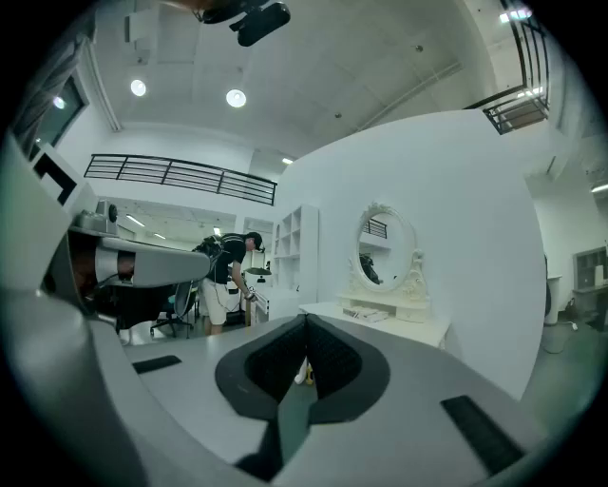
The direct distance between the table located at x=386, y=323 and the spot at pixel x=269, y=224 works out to 3.8 m.
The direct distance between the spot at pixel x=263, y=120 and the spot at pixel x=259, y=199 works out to 2.7 m.
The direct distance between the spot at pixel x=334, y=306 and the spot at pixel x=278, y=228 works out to 1.7 m.
